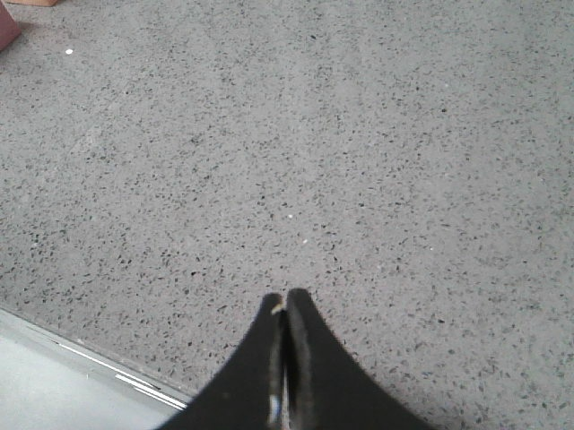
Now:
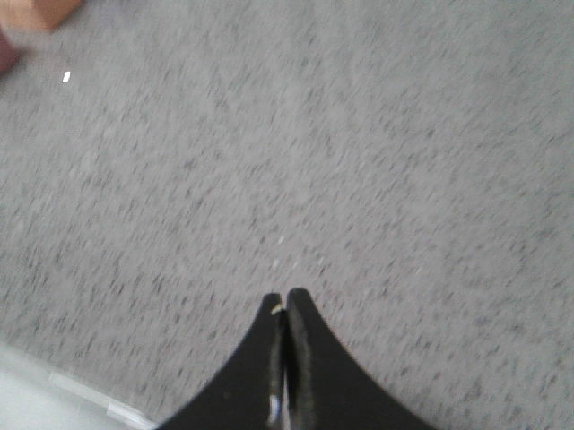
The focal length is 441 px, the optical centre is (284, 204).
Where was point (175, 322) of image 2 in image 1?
[184, 295]
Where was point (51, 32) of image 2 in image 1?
[52, 7]
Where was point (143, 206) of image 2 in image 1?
[149, 181]
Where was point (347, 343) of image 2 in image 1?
[359, 319]
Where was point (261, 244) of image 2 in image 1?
[270, 220]
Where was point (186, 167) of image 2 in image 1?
[192, 142]
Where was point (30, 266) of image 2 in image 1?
[37, 238]
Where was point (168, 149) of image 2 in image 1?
[174, 124]
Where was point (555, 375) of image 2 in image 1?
[572, 354]
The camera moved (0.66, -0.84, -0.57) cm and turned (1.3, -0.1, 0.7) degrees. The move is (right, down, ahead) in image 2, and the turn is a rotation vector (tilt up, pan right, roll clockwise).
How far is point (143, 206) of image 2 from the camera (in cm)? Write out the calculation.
In image 1: (149, 181)
Lens distortion: small
With the camera's turn undone = (149, 181) rotated by (-1.3, 0.1, -0.7) degrees = (150, 193)
Disparity in y = 193 - 206 = -13 px
Pixels from centre = 193 - 204 = -11 px
Depth = (focal length * move down - pixels from centre * move ahead) / disparity = (441 * (-0.84) - (-11) * (-0.57)) / (-13) = (-370.44 - 6.27) / (-13) = -376.71 / (-13) = 29.0 cm
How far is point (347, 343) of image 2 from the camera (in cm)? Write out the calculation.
In image 1: (359, 319)
Lens distortion: small
With the camera's turn undone = (359, 319) rotated by (-1.3, 0.1, -0.7) degrees = (362, 329)
Disparity in x = 362 - 347 = 15 px
Pixels from centre = 362 - 284 = 78 px
Depth = (focal length * move right - pixels from centre * move ahead) / disparity = (441 * 0.66 - 78 * (-0.57)) / 15 = (291.06 - (-44.46)) / 15 = 335.52 / 15 = 22.4 cm
